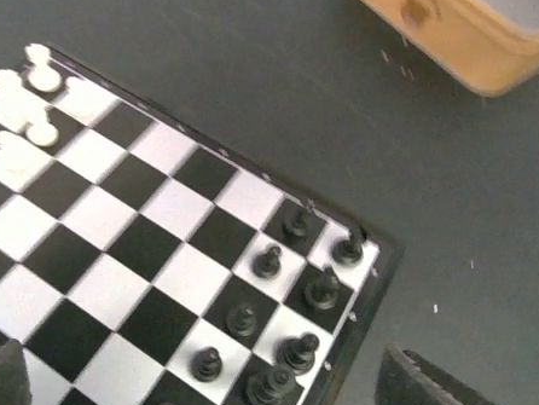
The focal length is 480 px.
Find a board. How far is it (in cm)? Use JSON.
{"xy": [106, 255], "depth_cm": 25.9}
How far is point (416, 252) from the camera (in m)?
0.299
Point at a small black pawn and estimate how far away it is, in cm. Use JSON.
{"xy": [267, 261], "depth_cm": 25.8}
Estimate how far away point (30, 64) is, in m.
0.327
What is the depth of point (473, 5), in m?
0.351
